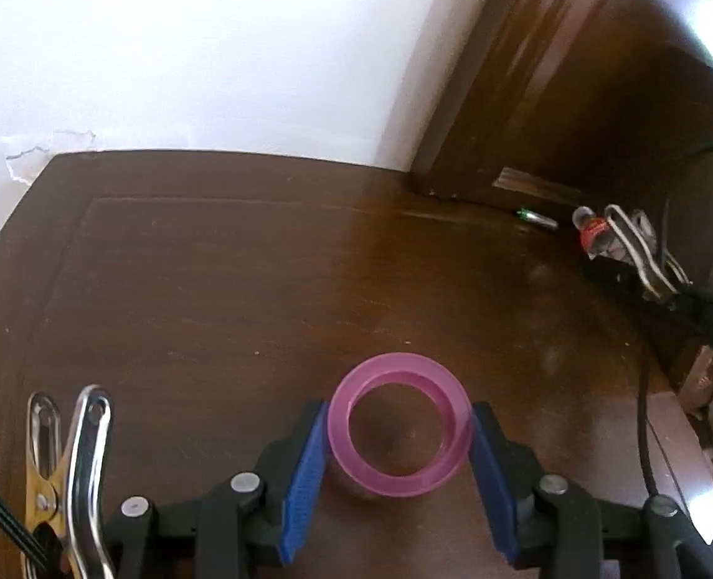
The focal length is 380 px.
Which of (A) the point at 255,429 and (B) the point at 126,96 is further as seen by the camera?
(B) the point at 126,96

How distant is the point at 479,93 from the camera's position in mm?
219

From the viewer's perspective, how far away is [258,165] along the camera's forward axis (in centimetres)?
25.0

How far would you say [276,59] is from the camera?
0.213 metres

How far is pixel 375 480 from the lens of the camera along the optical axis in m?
0.104

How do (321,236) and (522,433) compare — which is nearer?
(522,433)

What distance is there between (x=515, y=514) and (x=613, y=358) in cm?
20.5

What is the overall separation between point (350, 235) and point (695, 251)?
25.6cm

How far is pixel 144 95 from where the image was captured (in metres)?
0.207

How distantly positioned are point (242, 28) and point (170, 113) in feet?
0.249

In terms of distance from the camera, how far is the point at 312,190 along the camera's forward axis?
0.801ft

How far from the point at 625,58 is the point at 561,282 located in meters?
0.196

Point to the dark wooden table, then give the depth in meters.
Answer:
(193,273), 0.171 meters

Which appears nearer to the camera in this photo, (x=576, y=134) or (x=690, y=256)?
(x=690, y=256)

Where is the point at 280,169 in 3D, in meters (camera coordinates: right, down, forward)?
(-0.054, -0.083, 0.253)

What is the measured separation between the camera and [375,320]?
0.180 m

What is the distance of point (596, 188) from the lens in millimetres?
294

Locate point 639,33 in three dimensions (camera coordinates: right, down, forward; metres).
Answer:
(0.209, -0.205, 0.182)

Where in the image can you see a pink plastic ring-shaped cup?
(400, 423)

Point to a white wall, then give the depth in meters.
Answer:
[193, 43], 0.190 meters
